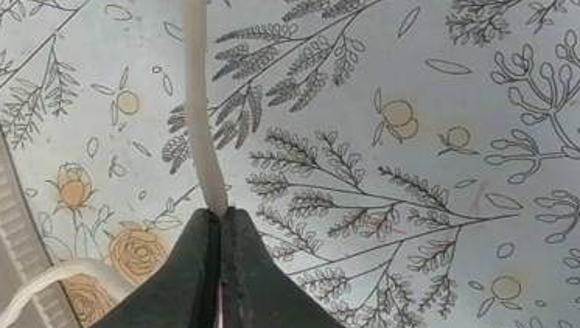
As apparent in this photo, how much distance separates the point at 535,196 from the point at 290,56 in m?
0.09

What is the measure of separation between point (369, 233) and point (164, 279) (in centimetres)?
14.7

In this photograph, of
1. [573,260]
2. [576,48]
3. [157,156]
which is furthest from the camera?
[157,156]

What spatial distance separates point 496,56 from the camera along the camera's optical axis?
0.691 feet

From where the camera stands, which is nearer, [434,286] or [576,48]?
[576,48]

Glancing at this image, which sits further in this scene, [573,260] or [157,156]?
[157,156]

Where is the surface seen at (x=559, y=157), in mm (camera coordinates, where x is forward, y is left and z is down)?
(216, -82, -2)

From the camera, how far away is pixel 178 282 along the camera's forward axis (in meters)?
0.10

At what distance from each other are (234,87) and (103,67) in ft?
0.17

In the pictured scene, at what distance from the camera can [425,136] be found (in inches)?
8.84

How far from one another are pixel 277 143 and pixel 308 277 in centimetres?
5.3

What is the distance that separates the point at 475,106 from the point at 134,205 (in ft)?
0.44

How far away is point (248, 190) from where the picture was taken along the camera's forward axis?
24.8 centimetres

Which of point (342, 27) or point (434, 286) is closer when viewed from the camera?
point (342, 27)

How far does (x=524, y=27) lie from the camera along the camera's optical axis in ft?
0.68

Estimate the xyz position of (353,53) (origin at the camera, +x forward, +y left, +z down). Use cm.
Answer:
(22.1, -2.0, -3.6)

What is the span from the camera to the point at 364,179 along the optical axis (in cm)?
23.5

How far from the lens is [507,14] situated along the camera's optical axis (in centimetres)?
20.6

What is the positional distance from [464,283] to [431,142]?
5.2cm

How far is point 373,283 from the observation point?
247 millimetres

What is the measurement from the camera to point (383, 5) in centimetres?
21.4

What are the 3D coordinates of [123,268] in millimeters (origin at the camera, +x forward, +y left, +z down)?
(276, 70, 43)

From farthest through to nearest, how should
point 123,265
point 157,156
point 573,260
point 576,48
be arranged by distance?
point 123,265
point 157,156
point 573,260
point 576,48
